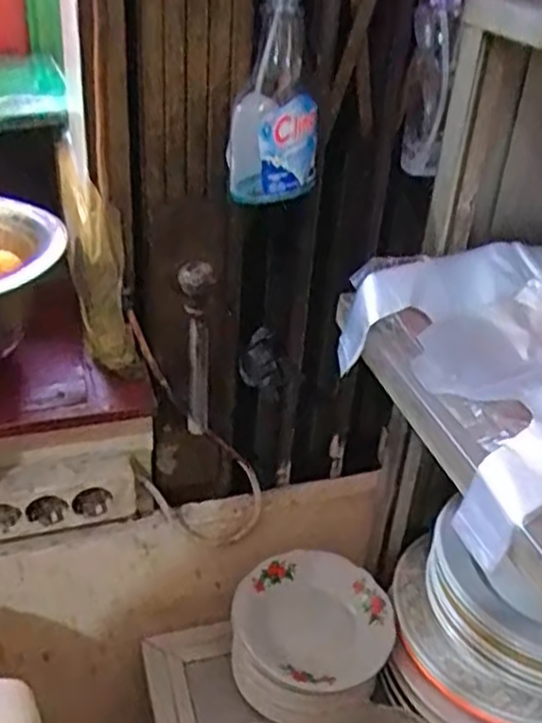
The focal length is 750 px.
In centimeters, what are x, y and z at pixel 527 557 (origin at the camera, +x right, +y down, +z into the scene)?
(14.0, 10.7, 40.3)

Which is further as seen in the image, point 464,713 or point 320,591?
point 320,591

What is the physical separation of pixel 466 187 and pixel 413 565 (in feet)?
1.30

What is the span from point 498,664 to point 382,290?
376 millimetres

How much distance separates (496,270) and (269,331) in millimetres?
246

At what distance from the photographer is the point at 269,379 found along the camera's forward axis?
76.8 centimetres

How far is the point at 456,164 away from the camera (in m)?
0.57

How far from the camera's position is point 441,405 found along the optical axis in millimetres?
485

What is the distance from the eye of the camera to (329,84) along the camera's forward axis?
0.63 metres

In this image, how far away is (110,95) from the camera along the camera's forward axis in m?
0.55

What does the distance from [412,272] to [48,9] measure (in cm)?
60.7

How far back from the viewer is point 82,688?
82.1cm

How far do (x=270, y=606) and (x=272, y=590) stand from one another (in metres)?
0.02

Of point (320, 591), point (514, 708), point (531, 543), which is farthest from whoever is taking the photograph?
point (320, 591)

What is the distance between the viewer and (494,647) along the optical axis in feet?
2.25

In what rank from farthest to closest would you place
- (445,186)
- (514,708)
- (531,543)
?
(514,708), (445,186), (531,543)

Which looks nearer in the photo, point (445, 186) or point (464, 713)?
point (445, 186)

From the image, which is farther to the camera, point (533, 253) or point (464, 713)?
point (464, 713)

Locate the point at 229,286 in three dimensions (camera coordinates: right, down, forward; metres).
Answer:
(-0.039, -0.070, 0.694)

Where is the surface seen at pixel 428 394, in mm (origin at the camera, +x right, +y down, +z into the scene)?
(104, 21, 486)

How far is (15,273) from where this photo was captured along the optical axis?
0.58 meters

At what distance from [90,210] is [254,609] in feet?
1.35

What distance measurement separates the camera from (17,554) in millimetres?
737
